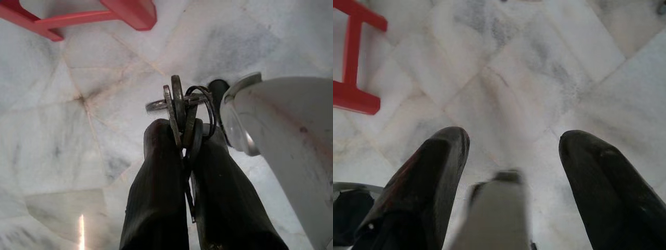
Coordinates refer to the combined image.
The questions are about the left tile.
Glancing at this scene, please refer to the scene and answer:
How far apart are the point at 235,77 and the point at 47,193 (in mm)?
785

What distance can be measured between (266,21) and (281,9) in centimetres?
4.2

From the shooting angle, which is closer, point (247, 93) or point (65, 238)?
point (247, 93)

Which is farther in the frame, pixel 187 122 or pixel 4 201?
pixel 4 201

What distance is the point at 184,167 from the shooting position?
0.232 feet

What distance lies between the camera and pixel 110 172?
714 millimetres

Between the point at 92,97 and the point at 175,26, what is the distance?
1.082 ft

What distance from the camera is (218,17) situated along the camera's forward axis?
55.3 cm

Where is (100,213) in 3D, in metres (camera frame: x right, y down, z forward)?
(-0.245, 0.323, 0.766)

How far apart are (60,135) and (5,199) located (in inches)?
16.20

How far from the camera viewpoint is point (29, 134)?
29.20 inches

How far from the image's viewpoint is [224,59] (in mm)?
572

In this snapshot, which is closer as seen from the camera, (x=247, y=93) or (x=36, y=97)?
(x=247, y=93)

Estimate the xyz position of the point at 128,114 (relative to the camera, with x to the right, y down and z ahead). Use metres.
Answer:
(-0.123, -0.034, 0.653)

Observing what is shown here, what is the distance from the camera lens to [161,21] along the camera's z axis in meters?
0.576

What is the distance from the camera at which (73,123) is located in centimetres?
69.7

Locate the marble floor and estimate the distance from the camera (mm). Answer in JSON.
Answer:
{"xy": [67, 130], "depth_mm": 708}

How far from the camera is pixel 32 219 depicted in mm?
845
